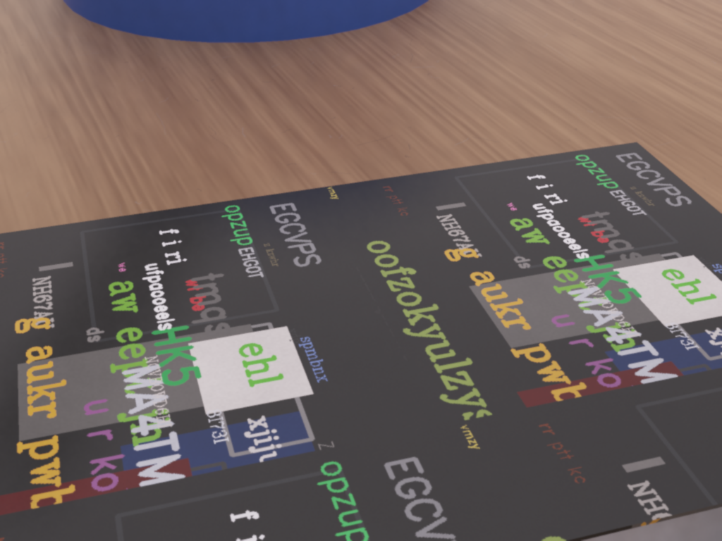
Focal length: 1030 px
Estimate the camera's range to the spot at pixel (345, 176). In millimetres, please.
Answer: 343 millimetres
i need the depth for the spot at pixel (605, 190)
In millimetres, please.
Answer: 303 millimetres
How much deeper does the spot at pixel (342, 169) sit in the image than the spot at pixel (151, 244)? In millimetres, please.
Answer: 69 millimetres
